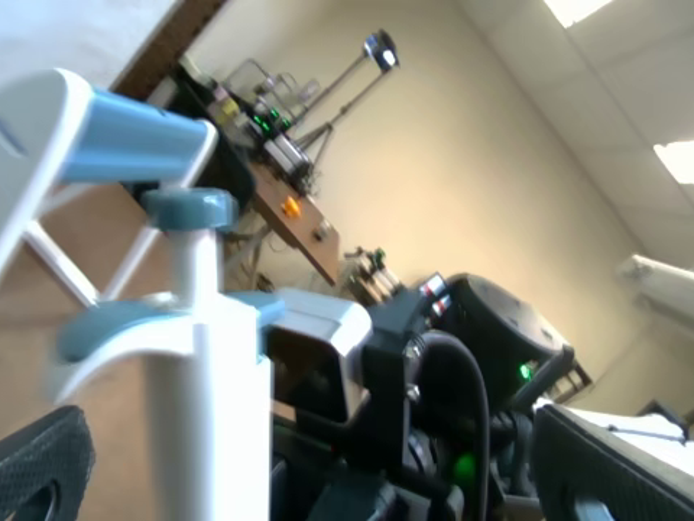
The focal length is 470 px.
Still short of the stand located at (20, 172) after the jaws advance 41 cm straight ahead? Yes or no? No
Is the stand located at (20, 172) sitting left or right of the fingertips? left
